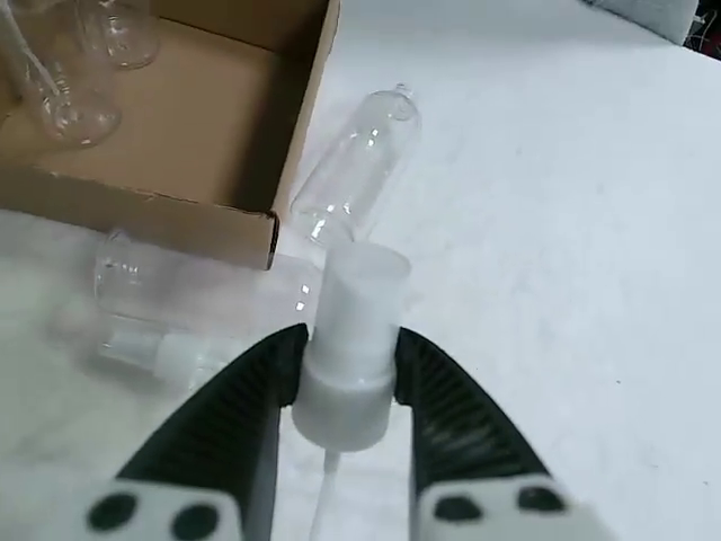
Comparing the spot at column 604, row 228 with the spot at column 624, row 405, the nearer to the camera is the spot at column 624, row 405.
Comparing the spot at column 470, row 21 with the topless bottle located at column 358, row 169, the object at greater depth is the spot at column 470, row 21.
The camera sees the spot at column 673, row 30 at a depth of 416 mm.
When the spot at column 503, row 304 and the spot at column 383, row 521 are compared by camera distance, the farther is the spot at column 503, row 304.
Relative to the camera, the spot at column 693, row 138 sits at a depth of 376 mm.
